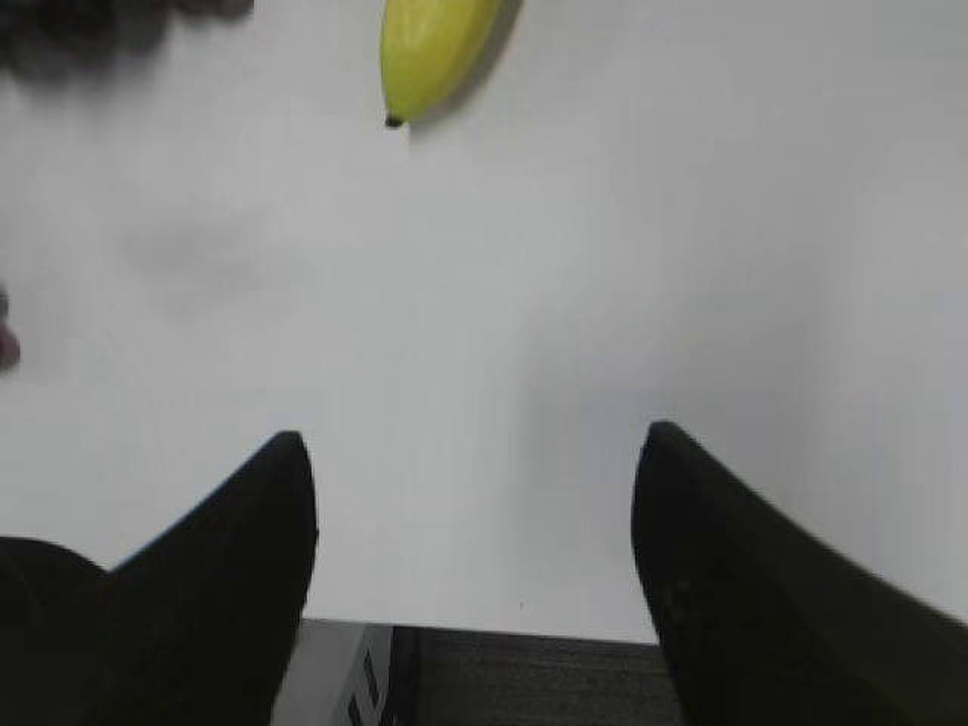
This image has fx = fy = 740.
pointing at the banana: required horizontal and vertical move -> left by 0.011 m, then up by 0.062 m
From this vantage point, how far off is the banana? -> 0.227 m
